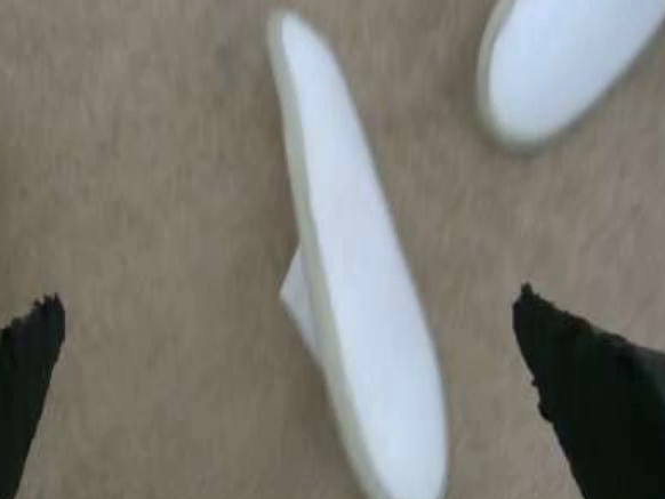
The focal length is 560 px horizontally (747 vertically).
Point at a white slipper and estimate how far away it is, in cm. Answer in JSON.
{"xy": [347, 292], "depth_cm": 31.5}
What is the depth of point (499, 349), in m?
0.367
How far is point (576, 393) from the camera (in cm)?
10.4
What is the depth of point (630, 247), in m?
0.387
